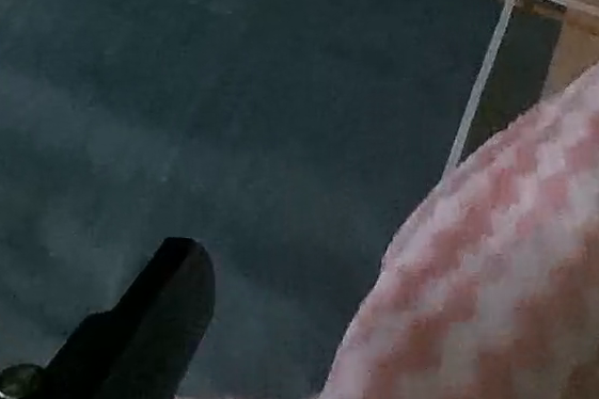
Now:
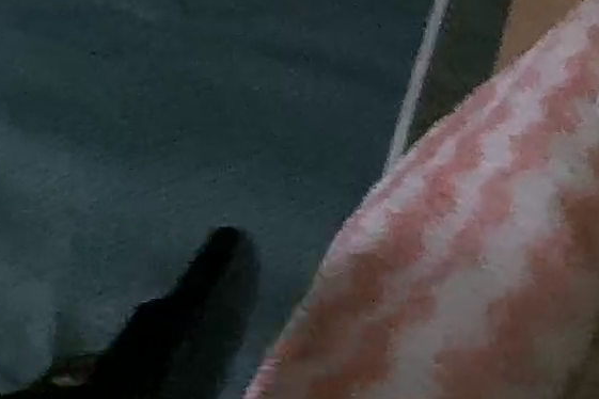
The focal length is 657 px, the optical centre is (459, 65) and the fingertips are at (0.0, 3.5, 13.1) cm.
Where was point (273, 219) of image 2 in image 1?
[343, 200]
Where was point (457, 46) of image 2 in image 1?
[509, 74]
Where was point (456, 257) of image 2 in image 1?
[521, 236]
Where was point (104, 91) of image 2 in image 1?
[187, 77]
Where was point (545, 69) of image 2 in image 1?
[589, 97]
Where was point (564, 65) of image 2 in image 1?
out of view
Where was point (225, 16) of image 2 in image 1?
[302, 23]
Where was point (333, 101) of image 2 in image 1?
[400, 107]
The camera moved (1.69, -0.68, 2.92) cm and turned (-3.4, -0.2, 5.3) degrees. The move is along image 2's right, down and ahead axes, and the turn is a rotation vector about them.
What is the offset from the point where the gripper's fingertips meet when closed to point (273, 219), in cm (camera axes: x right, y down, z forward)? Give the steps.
Same point in image 1: (343, 200)
Lens distortion: too large to triangulate
Estimated depth ≈ 16.4 cm
Right of the camera ≈ -4.9 cm
Down from the camera ≈ 4.0 cm
From the fingertips = (right, down, depth) - fingertips = (-4.9, 4.0, 16.4) - (0.0, 3.5, 13.1) = (-4.9, 0.5, 3.3) cm
Is that point where the fingertips would close? no
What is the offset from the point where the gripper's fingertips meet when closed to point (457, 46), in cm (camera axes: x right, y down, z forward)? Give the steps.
Same point in image 1: (509, 74)
Lens distortion: small
Without the rotation = (509, 74) rotated by (3.4, 0.2, -5.3) degrees = (510, 30)
Parallax in x = 510 - 457 = 53 px
Pixels from centre = 510 - 459 = 51 px
Depth = (focal length · move right - pixels from centre · move ahead) / parallax = (657 · 1.69 - 51 · 2.92) / 53 = (1110.33 - 148.92) / 53 = 961.41 / 53 = 18.1 cm
Right of the camera = (x - centre x) · depth / focal length = (457 - 459) · 18.1 / 657 = -0.1 cm
Down from the camera = (y - centre y) · depth / focal length = (46 - 65) · 18.1 / 657 = -0.5 cm
From the fingertips = (right, down, depth) - fingertips = (-0.1, -0.5, 18.1) - (0.0, 3.5, 13.1) = (-0.1, -4.0, 5.0) cm
Is that point where the fingertips would close? no
